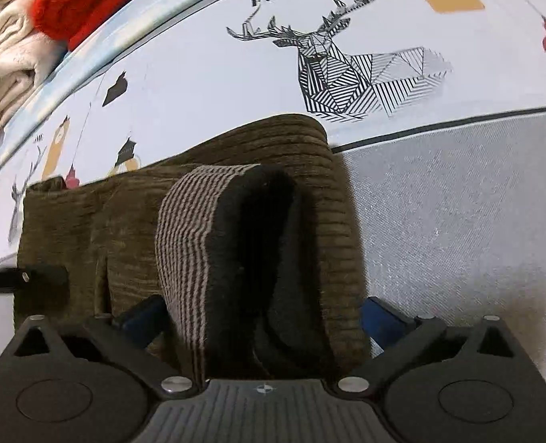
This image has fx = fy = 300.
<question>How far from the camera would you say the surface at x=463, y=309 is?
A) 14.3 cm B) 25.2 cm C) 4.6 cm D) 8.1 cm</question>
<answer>A) 14.3 cm</answer>
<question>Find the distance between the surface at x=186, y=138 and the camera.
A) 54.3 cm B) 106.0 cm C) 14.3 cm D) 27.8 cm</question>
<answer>D) 27.8 cm</answer>
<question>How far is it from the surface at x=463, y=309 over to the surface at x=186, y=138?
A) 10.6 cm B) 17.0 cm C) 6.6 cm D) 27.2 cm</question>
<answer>D) 27.2 cm</answer>
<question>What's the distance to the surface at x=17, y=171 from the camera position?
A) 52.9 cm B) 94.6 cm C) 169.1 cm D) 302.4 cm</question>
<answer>A) 52.9 cm</answer>
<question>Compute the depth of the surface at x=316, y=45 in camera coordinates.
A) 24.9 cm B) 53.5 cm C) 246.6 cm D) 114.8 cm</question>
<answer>A) 24.9 cm</answer>
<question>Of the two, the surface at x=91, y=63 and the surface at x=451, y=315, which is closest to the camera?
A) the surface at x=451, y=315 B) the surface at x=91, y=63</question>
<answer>A) the surface at x=451, y=315</answer>
